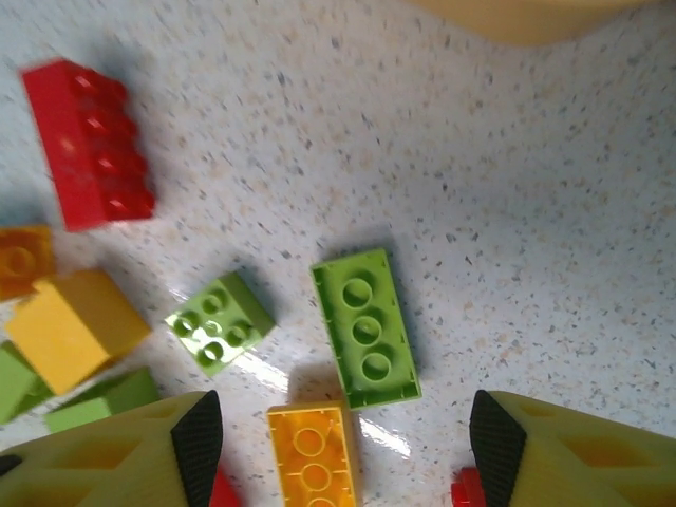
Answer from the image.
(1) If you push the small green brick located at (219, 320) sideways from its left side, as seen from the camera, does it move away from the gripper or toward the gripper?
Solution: Toward the gripper.
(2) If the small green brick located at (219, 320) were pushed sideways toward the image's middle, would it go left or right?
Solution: Right.
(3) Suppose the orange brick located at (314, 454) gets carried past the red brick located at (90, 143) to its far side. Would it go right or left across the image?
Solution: Left.
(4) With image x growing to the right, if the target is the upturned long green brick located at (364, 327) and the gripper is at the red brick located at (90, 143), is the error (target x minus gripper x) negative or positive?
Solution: Positive.
